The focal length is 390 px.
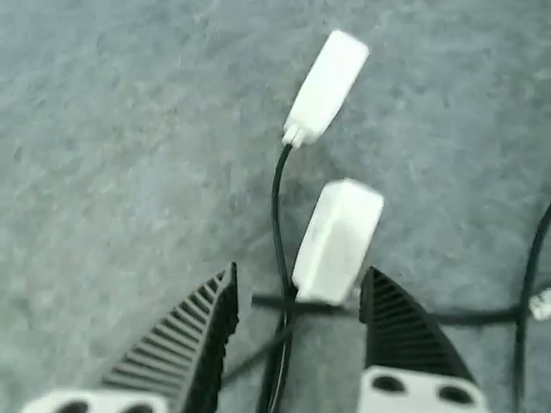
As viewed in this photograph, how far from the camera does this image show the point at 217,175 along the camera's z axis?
0.181 m

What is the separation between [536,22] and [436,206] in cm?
10.4

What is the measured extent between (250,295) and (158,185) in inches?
2.59

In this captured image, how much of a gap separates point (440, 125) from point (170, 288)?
14.5 cm

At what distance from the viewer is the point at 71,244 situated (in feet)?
0.586

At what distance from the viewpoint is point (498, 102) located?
0.186m

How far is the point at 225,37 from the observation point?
0.192m

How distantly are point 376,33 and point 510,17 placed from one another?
6.6 cm

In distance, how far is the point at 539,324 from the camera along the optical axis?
17.4 centimetres

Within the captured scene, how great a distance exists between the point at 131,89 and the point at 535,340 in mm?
218

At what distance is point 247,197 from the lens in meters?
0.178

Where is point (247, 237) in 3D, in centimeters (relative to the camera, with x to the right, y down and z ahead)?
(-0.9, 1.6, 17.5)

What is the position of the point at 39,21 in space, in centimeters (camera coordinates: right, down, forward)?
(-11.2, -9.0, 19.4)

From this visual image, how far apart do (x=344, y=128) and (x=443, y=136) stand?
0.046 meters

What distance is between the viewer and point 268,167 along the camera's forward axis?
0.593 feet

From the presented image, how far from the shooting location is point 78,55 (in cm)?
19.2

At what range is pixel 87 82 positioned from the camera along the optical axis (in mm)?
190

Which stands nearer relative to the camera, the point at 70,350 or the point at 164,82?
the point at 70,350

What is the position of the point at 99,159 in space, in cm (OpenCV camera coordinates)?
(-7.9, -2.0, 18.5)

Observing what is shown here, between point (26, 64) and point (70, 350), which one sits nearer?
point (70, 350)
